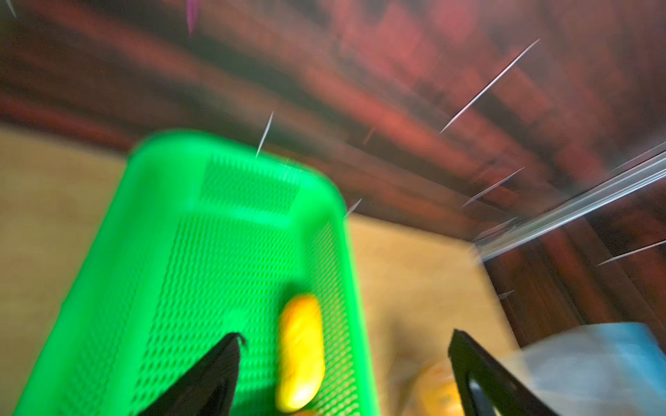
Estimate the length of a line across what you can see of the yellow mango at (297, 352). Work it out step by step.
Physical span ≈ 5.5 cm
Opposite edges: (278, 352), (323, 354)
Span in the image = √((323 - 278)² + (354 - 352)²) = 45 px
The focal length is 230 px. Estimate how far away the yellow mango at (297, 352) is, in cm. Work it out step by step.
Depth = focal length × physical span / span in the image = 230 × 5.5 / 45 = 28.1 cm
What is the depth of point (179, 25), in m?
0.205
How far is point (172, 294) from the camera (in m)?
0.273
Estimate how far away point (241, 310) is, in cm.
30.3
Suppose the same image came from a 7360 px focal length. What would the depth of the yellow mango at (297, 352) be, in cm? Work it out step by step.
Depth = focal length × physical span / span in the image = 7360 × 5.5 / 45 = 899.6 cm
